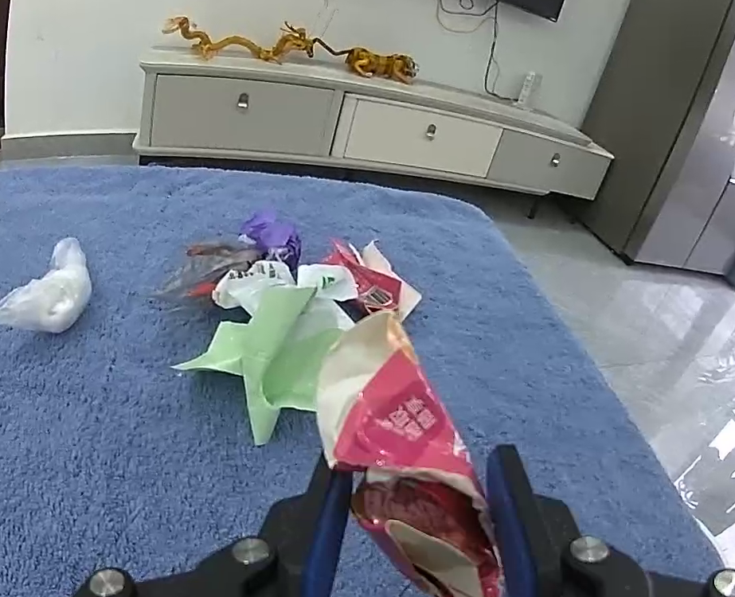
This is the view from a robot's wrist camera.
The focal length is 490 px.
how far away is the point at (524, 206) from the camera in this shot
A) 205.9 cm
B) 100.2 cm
A) 205.9 cm

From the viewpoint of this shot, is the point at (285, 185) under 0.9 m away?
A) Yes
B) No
A) Yes

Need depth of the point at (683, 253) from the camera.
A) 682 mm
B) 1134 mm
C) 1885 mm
C) 1885 mm

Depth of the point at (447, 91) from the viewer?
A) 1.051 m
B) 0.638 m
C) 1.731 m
C) 1.731 m

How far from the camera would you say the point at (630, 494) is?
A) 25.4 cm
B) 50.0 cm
A) 25.4 cm

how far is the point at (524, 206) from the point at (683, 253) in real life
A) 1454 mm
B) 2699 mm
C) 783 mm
C) 783 mm

